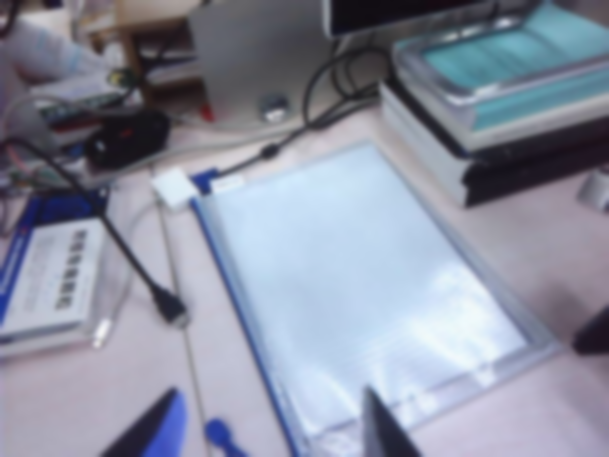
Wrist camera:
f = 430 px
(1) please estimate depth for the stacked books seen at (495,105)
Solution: 45.7 centimeters
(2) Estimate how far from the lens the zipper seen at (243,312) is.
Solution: 40.8 centimeters
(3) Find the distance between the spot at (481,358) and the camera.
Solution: 36.9 centimeters
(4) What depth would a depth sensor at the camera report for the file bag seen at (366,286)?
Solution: 42.5 centimeters
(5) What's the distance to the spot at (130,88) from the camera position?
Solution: 58.3 centimeters
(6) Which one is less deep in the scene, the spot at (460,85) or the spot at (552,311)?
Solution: The spot at (552,311)
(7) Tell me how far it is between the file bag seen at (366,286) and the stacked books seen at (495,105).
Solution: 23.5 centimeters
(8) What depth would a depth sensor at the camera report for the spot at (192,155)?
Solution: 57.7 centimeters
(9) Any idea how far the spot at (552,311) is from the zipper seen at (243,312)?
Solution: 28.4 centimeters
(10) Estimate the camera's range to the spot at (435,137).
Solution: 50.2 centimeters
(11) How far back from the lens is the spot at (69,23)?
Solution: 69.5 centimeters
